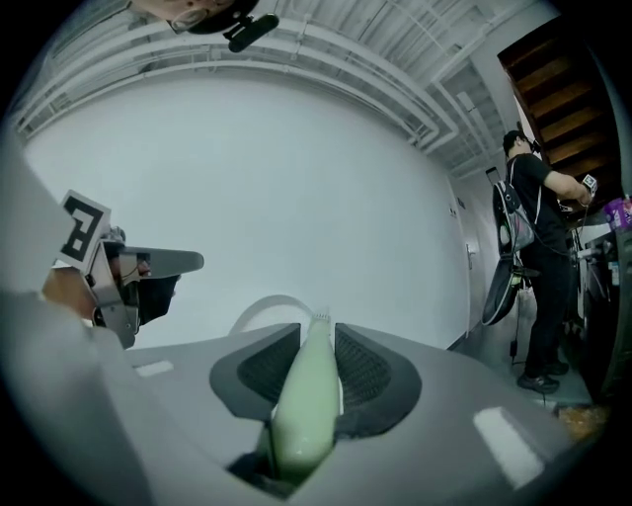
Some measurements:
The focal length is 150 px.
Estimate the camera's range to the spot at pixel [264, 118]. 66.3 centimeters
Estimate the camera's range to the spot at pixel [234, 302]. 47.0 centimeters
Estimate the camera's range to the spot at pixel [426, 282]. 89.5 centimeters
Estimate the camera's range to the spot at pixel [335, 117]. 88.7 centimeters
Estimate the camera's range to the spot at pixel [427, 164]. 133.3 centimeters
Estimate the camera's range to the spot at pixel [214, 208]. 50.1 centimeters
